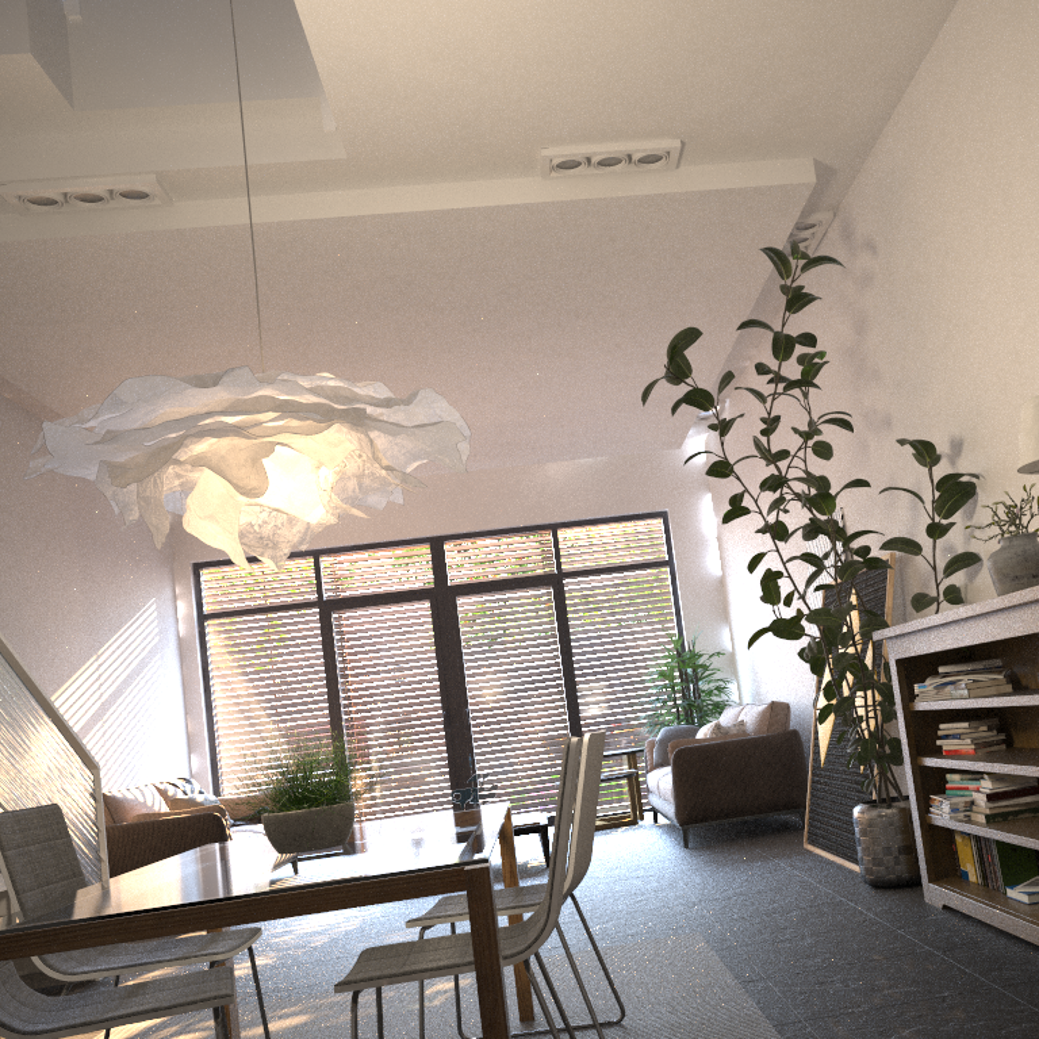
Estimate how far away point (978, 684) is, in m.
4.742
